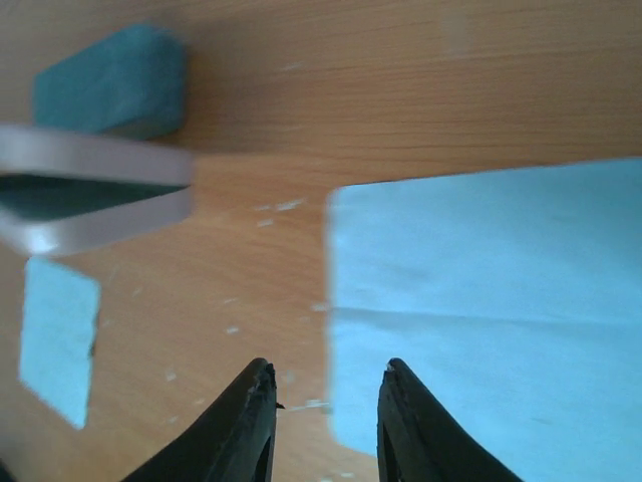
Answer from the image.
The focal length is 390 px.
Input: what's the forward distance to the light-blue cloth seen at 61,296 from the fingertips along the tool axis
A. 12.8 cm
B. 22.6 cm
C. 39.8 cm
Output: B.
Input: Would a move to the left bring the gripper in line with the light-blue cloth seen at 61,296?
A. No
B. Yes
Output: B.
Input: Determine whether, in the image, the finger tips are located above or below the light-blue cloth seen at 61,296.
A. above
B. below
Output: B.
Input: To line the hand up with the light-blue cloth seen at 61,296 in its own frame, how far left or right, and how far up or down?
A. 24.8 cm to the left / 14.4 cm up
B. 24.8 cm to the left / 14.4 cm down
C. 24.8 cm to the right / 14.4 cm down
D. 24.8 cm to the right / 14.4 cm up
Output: B.
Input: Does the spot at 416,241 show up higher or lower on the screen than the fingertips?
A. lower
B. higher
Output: B.
